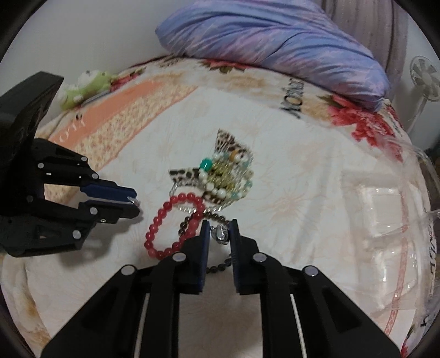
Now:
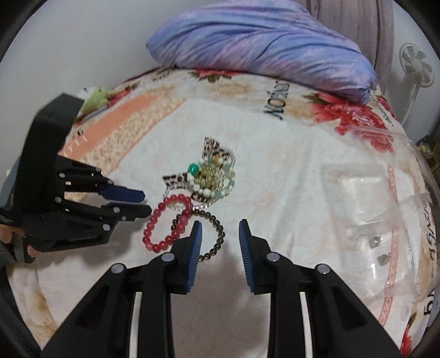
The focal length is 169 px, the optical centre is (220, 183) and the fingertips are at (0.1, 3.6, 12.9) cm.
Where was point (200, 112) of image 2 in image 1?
[212, 102]
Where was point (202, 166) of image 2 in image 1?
[216, 162]
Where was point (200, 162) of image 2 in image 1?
[214, 157]
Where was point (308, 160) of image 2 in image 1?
[329, 165]
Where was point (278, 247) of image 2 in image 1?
[299, 258]
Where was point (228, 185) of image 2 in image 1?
[245, 186]
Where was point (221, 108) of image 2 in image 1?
[236, 100]
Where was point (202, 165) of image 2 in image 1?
[216, 160]
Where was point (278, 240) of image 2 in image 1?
[299, 251]
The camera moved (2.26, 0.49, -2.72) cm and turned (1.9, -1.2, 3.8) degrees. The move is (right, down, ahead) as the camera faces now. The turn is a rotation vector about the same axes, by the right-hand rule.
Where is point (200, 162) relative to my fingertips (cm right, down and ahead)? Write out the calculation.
Same point in image 1: (214, 157)
Lens distortion: small
With the camera's turn undone = (214, 157) rotated by (-1.9, 1.2, -3.8) degrees = (216, 163)
Parallax in x = 216 − 200 = 16 px
Pixels from centre = 216 − 220 = -4 px
Depth = (focal length × move right − pixels from centre × move ahead) / parallax = (169 × 2.26 − (-4) × (-2.72)) / 16 = (381.94 − 10.88) / 16 = 371.06 / 16 = 23.2 cm
Right of the camera = (x − centre x) × depth / focal length = (200 − 220) × 23.2 / 169 = -2.7 cm
Down from the camera = (y − centre y) × depth / focal length = (162 − 183) × 23.2 / 169 = -2.9 cm
Offset = (right, down, depth) − fingertips = (-2.7, -2.9, 23.2) − (0.1, 3.6, 12.9) = (-2.8, -6.5, 10.3) cm
Would the fingertips close on that exact spot? no
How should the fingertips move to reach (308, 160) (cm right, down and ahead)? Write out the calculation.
Same point in image 1: (329, 165)
Lens distortion: too large to triangulate
Depth ≈ 22.0 cm
Right of the camera ≈ 12.8 cm
Down from the camera ≈ -3.4 cm
Offset = (right, down, depth) − fingertips = (12.8, -3.4, 22.0) − (0.1, 3.6, 12.9) = (12.7, -7.0, 9.1) cm
Would the fingertips close on that exact spot? no
